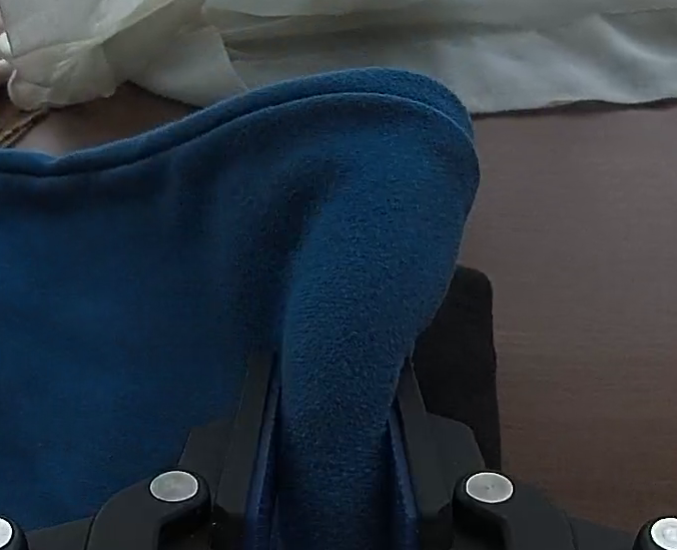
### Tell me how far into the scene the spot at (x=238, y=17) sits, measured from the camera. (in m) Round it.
About 0.37 meters.

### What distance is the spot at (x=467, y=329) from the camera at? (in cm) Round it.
About 19 centimeters.

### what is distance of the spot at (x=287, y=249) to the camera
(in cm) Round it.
About 13 centimeters.

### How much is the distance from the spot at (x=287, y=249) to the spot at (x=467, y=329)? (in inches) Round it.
About 3 inches.

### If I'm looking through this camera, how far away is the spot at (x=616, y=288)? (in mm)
About 240 millimeters.

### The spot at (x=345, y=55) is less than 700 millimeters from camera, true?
Yes.

